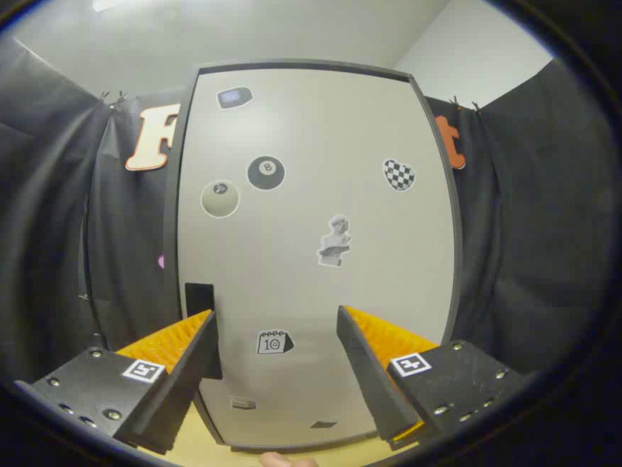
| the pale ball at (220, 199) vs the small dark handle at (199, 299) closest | small dark handle |
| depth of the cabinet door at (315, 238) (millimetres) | 241 |
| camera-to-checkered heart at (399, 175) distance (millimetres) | 252 |
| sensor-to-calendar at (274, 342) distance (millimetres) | 225 |
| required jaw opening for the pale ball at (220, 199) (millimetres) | 43 |
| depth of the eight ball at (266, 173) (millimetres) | 250 |
